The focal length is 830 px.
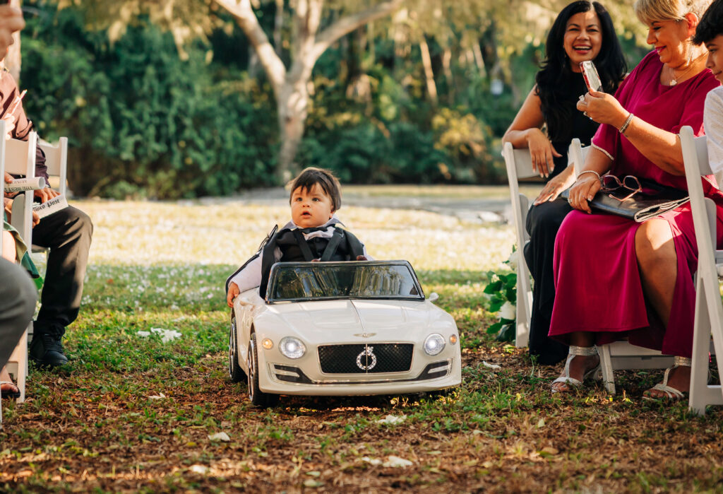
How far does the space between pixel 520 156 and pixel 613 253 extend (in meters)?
1.55

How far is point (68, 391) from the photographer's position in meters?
4.61

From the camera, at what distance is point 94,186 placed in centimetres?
2369

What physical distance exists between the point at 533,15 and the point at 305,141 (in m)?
10.4

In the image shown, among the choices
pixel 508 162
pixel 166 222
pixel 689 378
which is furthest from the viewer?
pixel 166 222

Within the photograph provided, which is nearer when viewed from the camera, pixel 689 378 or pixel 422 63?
pixel 689 378

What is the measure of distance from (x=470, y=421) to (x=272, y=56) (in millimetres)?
20654

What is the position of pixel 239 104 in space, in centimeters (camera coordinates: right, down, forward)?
(-382, -445, 2617)

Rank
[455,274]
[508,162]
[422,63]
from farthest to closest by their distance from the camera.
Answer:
[422,63]
[455,274]
[508,162]

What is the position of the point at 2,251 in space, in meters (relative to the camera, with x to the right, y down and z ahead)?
(-1.76, 0.02, 4.10)

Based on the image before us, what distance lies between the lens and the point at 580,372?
4648 mm

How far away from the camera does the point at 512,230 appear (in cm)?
1548

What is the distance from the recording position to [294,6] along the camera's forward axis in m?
24.2

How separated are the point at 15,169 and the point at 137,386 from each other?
139 centimetres

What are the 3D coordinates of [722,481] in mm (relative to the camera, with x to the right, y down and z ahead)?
(1323, 859, 3059)

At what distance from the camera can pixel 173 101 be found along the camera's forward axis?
2353cm

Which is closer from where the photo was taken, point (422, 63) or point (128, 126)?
point (128, 126)

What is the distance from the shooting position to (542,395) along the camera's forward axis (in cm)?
447

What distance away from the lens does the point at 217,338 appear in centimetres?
630

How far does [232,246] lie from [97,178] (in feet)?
41.4

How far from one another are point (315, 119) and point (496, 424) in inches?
1062

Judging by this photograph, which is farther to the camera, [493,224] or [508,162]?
[493,224]

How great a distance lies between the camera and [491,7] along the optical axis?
22.5 meters
